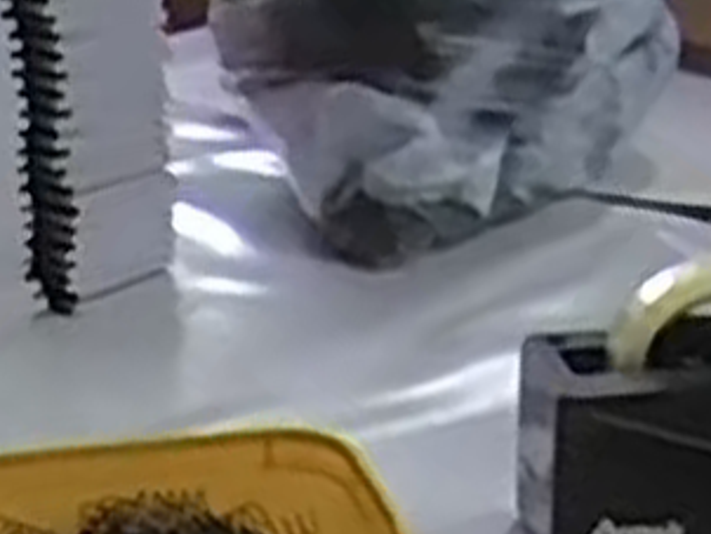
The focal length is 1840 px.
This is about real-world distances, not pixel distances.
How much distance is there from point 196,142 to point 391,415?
525 millimetres

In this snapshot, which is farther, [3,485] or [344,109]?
[344,109]

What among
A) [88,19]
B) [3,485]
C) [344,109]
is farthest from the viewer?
[344,109]

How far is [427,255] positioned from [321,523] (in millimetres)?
444

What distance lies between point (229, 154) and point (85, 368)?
358 mm

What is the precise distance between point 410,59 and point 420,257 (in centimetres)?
13.2

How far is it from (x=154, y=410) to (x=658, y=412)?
37.5cm

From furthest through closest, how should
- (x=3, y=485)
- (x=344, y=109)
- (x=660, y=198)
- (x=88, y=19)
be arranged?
(x=660, y=198)
(x=344, y=109)
(x=88, y=19)
(x=3, y=485)

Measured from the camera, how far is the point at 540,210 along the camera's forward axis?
1285 mm

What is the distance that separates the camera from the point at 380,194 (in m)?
1.217

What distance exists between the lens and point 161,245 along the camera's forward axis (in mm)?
1177

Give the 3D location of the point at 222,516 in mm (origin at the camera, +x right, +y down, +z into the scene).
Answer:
(-57, 107, 793)

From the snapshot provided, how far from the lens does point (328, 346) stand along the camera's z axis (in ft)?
3.515

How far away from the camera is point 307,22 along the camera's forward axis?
3.974 ft

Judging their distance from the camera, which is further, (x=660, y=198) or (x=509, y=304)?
(x=660, y=198)

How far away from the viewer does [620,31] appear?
131.8 centimetres

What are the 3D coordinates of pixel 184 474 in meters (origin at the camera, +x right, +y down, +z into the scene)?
(-0.074, 0.089, 0.793)

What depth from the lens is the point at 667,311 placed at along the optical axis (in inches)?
32.42

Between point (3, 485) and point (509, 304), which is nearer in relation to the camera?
point (3, 485)

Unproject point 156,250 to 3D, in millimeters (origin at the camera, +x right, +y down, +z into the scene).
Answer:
(-127, -11, 1174)

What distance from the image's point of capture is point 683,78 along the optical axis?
66.74 inches

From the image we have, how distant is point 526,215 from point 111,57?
0.329m

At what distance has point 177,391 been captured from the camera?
1079 millimetres
